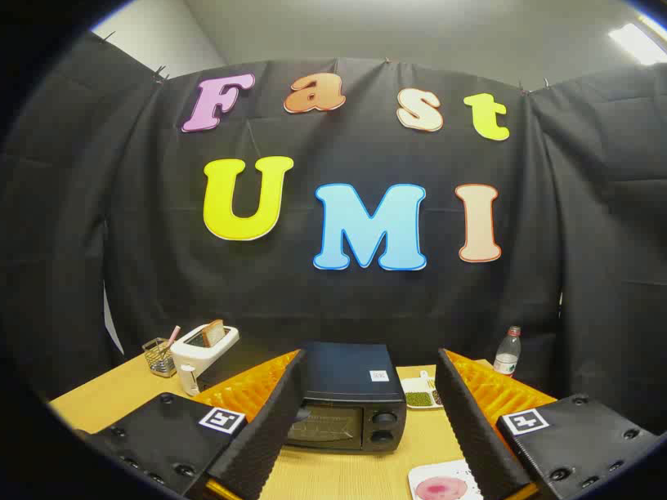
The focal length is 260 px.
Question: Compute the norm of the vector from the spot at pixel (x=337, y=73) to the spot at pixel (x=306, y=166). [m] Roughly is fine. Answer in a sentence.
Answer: I'd say 0.47 m.

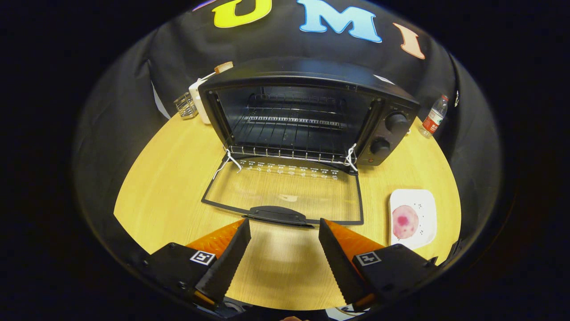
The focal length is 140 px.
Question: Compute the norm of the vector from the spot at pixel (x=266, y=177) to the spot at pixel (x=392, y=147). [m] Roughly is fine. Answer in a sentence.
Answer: I'd say 0.26 m.

